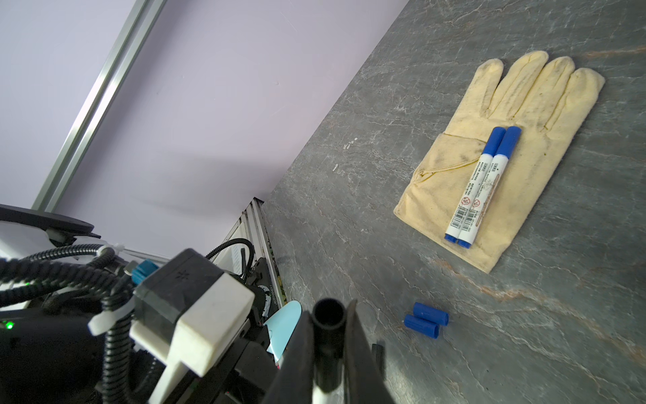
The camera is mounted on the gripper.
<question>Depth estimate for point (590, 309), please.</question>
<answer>18.0cm.</answer>
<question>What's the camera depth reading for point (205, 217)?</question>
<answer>66.3cm.</answer>
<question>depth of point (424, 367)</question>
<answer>23.9cm.</answer>
